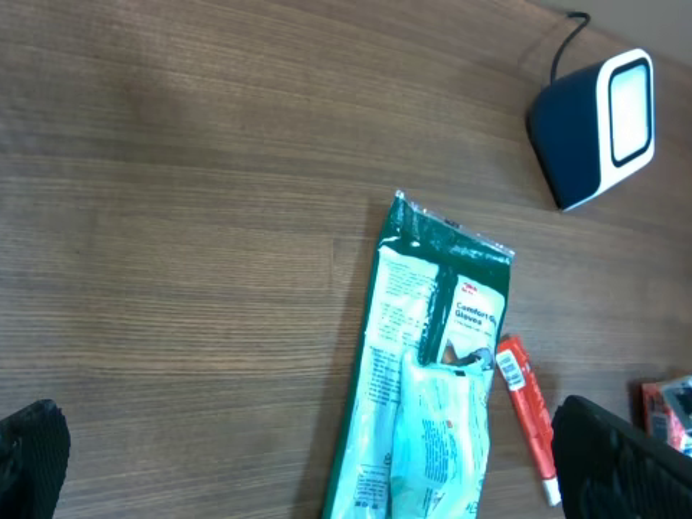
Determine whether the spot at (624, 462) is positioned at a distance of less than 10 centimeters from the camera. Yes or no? yes
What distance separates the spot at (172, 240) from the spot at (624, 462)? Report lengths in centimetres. That's roughly 27.5 centimeters.
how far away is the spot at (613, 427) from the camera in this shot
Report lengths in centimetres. Its depth is about 8.1 centimeters.
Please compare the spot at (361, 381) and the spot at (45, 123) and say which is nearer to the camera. The spot at (45, 123) is closest.
